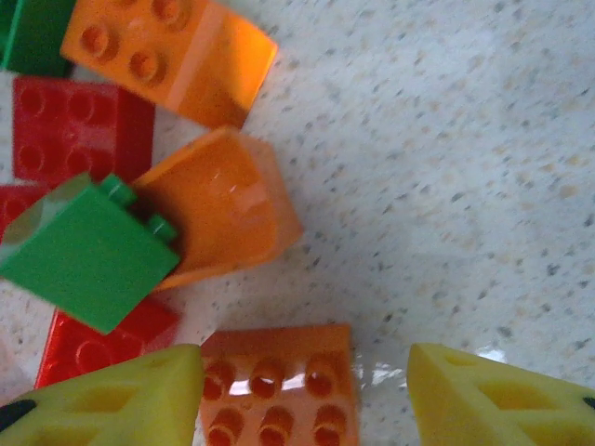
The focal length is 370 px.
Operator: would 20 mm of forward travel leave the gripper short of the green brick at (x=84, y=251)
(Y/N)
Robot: N.
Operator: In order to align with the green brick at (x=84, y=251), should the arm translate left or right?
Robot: Left.
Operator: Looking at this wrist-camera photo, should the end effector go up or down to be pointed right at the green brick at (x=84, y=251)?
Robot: Up.
